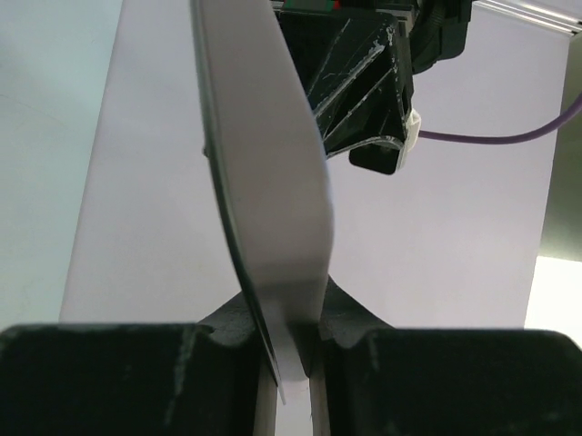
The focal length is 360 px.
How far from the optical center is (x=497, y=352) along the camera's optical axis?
33 millimetres

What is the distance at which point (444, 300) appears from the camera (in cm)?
73.2

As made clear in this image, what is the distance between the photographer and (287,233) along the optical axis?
6.3 cm

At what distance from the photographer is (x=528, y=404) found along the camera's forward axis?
3.0cm

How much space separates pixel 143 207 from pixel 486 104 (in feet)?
2.368

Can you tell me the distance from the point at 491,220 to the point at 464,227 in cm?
6.5

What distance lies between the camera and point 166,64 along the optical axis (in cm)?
64.7

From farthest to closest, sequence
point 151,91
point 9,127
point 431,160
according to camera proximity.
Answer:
point 431,160, point 151,91, point 9,127

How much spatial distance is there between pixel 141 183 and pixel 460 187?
2.064 feet

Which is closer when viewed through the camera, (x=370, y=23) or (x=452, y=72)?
(x=370, y=23)

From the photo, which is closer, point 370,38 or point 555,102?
point 370,38

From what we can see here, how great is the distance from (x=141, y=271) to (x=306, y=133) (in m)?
0.660

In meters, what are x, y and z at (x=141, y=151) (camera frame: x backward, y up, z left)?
(-0.644, 0.126, 0.280)

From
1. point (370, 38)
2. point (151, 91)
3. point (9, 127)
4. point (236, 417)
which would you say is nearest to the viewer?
point (236, 417)

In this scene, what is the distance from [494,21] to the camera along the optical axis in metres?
0.740

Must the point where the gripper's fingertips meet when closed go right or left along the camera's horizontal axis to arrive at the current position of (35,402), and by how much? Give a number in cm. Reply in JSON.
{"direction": "left", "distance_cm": 2.1}

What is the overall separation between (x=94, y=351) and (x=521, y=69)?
3.083 feet

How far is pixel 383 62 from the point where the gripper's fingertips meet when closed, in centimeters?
10.2

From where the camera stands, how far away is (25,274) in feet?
1.577

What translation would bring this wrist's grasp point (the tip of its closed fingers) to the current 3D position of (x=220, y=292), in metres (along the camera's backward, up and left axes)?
(-0.521, -0.118, 0.139)

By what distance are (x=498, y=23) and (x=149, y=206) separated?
0.804m

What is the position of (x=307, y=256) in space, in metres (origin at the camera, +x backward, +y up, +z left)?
(-0.066, -0.007, -0.002)

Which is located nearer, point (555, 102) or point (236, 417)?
point (236, 417)

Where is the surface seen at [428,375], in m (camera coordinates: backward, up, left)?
(-0.031, -0.014, -0.012)

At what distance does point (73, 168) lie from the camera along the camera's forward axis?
559 millimetres

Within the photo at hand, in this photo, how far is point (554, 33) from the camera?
0.761 meters

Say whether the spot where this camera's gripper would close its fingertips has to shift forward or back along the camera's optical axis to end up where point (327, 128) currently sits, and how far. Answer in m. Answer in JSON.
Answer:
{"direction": "forward", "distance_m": 0.019}
